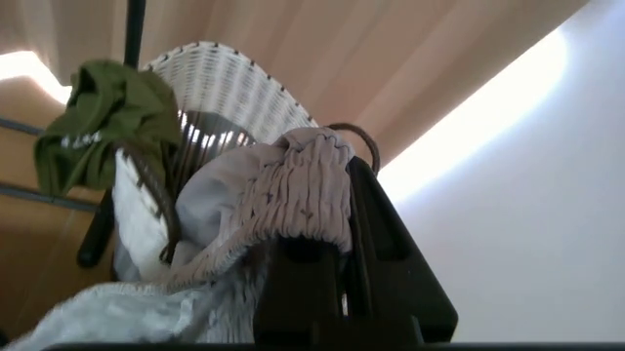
### How far away does point column 21, row 304 sit from the point where this was shot (inches)? No need to be exact.
22

### What is the Euclidean distance between point column 416, row 214 and point column 445, row 174 (inches)? No need to be exact.
6

### Please tell me whether point column 113, row 149 or point column 552, row 41 is farther from the camera.
point column 552, row 41

### the depth at point column 97, row 83 (inches)? No need to be exact.
12

### Could you work out the distance between point column 113, row 149 and point column 552, row 41 (inches)? No need to be exact.
33

### How far away from the viewer does point column 445, row 174 sit (inches)? No need to be exact.
33

